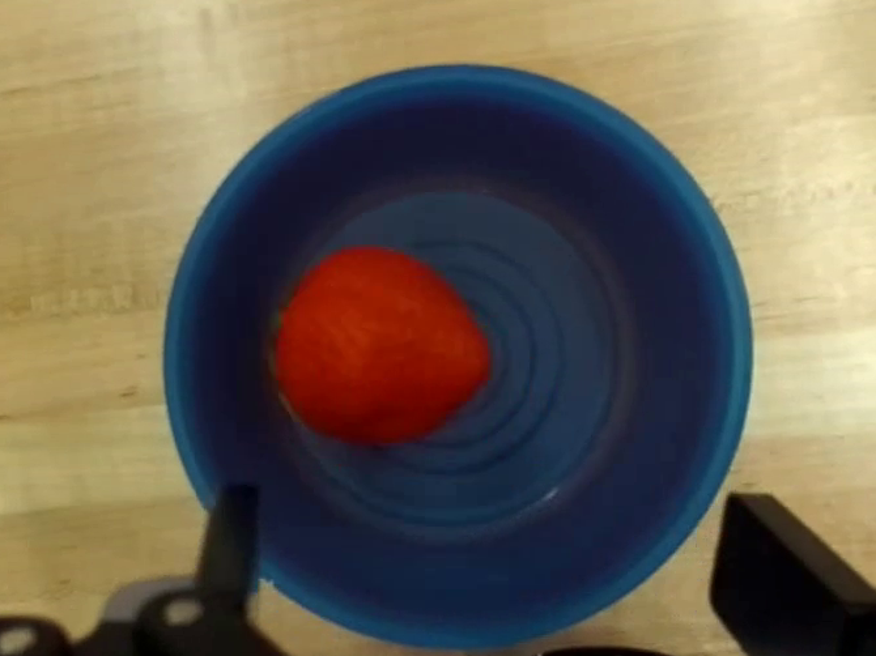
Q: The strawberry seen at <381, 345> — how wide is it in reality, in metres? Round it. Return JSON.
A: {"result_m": 0.05}
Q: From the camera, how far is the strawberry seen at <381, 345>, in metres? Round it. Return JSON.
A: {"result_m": 0.21}
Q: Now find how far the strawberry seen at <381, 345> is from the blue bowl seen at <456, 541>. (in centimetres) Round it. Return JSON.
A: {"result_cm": 6}
